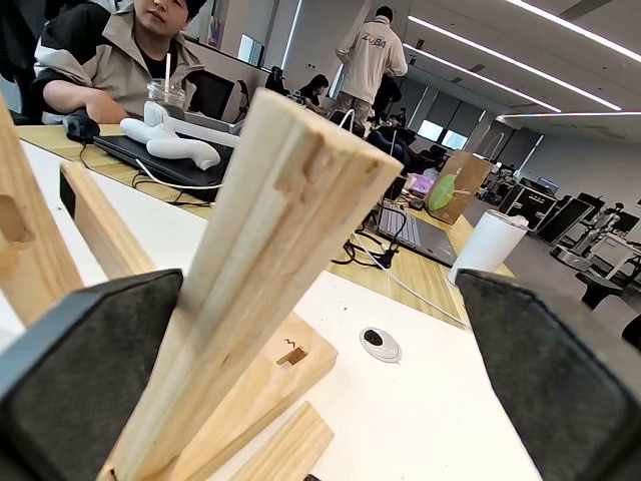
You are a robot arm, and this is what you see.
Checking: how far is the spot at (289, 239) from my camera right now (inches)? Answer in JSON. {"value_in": 3.3}
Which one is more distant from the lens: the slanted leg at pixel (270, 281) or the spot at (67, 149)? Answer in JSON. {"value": "spot at (67, 149)"}
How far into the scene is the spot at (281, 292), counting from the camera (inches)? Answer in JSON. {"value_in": 4.0}
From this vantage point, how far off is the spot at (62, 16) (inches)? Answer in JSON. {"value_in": 34.1}
